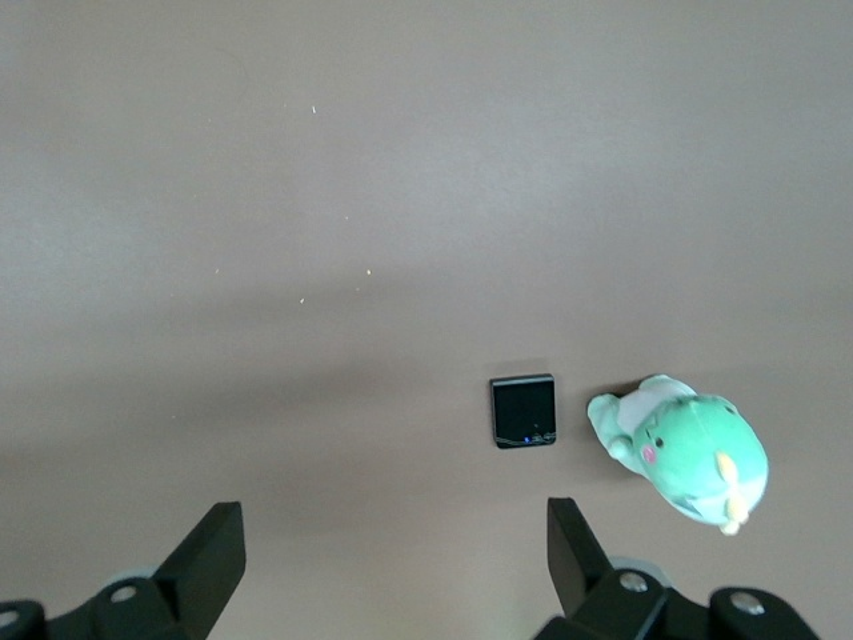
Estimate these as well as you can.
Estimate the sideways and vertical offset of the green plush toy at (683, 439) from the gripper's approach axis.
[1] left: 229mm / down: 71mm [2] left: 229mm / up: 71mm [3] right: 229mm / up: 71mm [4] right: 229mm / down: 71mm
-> [4] right: 229mm / down: 71mm
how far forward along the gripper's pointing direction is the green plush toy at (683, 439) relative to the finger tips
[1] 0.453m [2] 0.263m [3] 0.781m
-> [2] 0.263m
